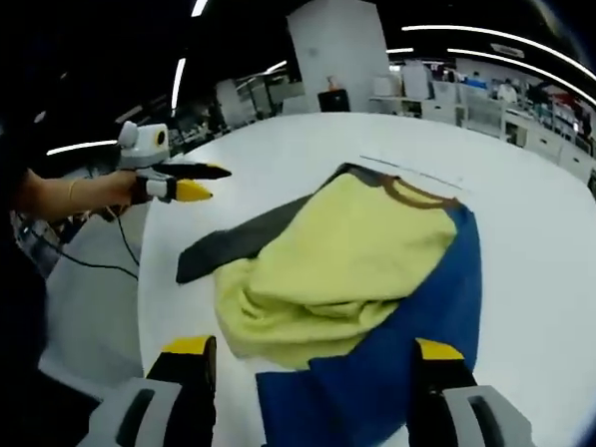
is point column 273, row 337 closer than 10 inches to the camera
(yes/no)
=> Yes.
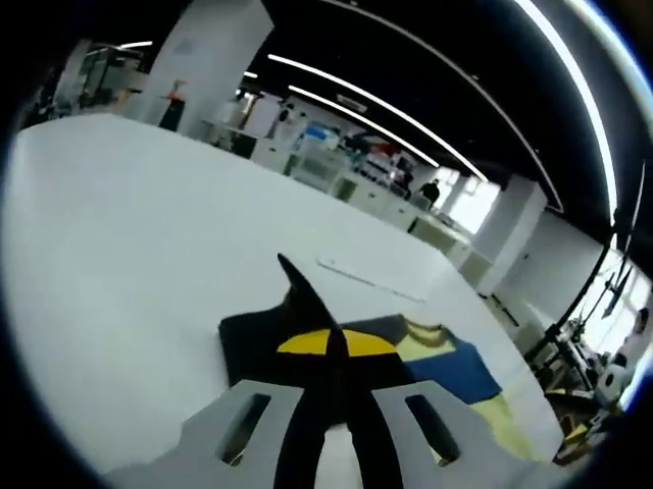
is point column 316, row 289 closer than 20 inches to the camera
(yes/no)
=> Yes.
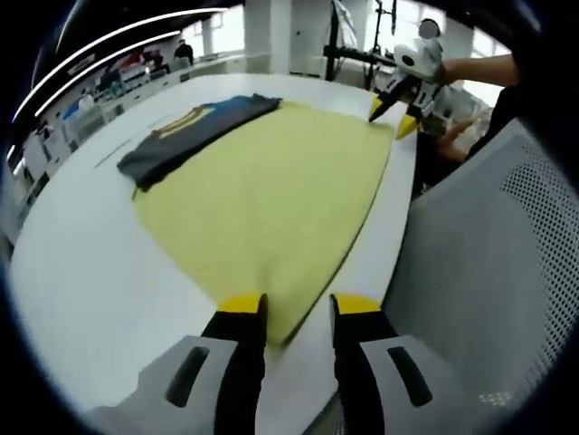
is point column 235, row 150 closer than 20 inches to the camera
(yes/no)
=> Yes.
